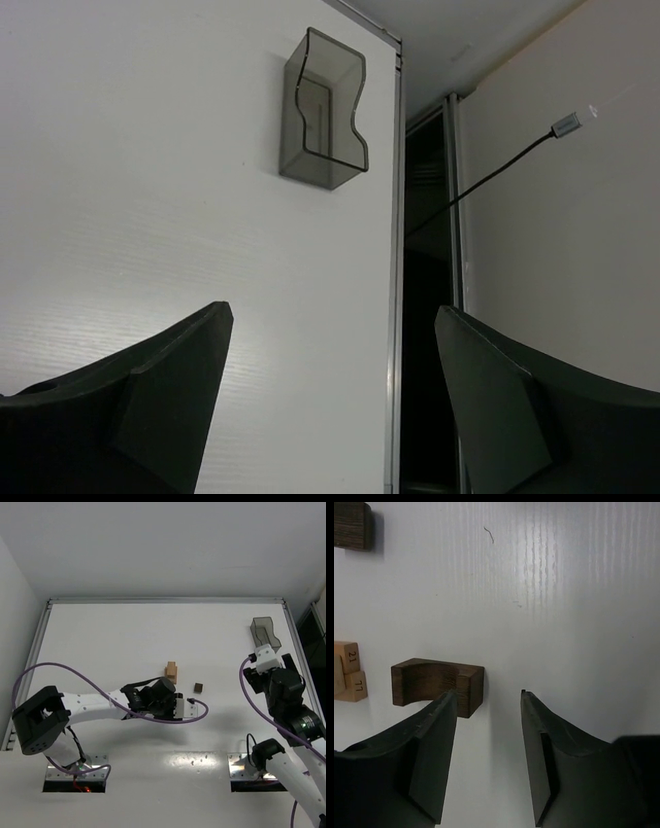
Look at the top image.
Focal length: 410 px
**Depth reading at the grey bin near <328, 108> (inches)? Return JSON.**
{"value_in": 20.4}

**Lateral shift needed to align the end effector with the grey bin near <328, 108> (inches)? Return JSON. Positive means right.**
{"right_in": -0.2}

